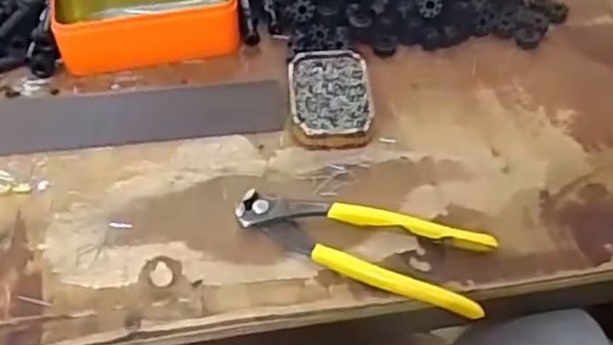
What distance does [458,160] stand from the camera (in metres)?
0.483

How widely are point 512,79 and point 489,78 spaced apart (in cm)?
1.8

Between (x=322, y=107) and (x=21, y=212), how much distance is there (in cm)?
22.4

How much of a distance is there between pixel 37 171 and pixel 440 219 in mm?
284

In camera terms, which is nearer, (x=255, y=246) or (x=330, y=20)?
(x=255, y=246)

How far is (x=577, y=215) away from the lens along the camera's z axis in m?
0.448

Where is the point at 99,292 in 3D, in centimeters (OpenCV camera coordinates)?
(-12.9, 7.4, 41.0)

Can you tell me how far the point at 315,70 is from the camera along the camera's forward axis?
1.698ft

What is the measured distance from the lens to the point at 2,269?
1.376 ft

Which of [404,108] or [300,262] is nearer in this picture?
[300,262]

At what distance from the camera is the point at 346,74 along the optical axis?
51.6 centimetres

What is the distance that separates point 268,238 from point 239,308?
0.054 metres

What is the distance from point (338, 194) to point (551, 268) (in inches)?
5.77

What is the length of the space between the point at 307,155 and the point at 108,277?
163 mm

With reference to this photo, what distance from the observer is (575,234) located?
0.438 m

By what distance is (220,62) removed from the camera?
545mm

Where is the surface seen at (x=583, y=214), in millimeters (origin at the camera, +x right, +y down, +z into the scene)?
(186, 28, 448)

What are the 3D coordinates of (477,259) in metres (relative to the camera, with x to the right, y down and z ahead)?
(0.110, 0.056, 0.428)

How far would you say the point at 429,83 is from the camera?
534 mm

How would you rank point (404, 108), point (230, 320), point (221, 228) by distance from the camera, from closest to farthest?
point (230, 320), point (221, 228), point (404, 108)

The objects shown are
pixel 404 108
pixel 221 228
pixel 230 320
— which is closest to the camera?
pixel 230 320

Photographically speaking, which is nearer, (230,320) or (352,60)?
(230,320)

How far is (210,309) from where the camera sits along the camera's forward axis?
403mm
